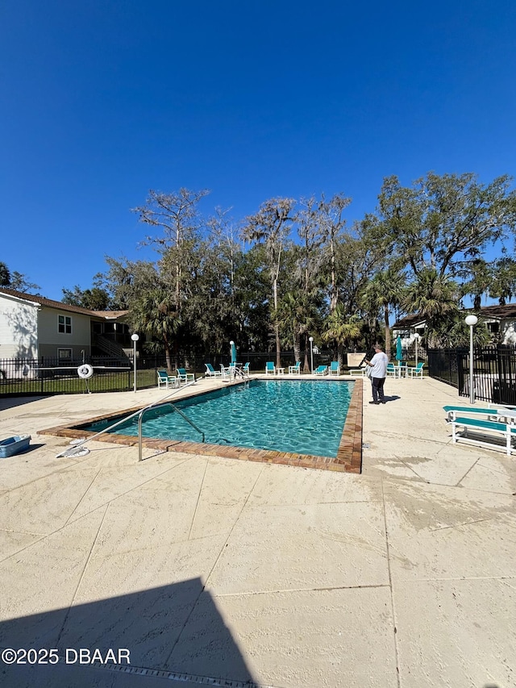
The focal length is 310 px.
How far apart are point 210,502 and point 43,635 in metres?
1.68

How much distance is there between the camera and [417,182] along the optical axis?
26.0 metres

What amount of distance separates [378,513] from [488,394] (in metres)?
9.78

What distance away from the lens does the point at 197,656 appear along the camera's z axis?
1.60 m

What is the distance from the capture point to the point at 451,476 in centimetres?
384

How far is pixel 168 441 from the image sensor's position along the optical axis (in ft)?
17.5

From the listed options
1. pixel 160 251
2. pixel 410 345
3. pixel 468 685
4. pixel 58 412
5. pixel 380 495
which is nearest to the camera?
pixel 468 685

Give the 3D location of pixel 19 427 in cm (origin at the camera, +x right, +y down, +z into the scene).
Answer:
(-522, 184, 676)

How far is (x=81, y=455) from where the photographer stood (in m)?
4.77

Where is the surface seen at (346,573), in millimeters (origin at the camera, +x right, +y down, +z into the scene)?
(627, 1626, 2191)

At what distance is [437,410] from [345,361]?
18.8 meters

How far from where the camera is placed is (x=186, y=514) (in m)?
3.04

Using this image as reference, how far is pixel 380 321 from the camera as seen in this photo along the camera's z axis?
32156 mm

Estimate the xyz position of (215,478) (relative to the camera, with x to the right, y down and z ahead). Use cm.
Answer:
(-53, 167, 384)

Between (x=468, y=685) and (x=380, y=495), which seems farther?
(x=380, y=495)

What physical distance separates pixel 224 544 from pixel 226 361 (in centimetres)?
2296

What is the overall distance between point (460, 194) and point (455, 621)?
31249 millimetres

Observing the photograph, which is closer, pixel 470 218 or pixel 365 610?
pixel 365 610

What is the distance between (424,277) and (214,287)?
15802 millimetres

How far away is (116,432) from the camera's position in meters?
7.61

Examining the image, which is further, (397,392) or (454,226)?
(454,226)

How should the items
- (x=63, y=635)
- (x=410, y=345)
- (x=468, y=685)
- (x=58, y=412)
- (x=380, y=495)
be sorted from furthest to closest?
(x=410, y=345), (x=58, y=412), (x=380, y=495), (x=63, y=635), (x=468, y=685)

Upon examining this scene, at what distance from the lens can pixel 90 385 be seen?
1525 cm
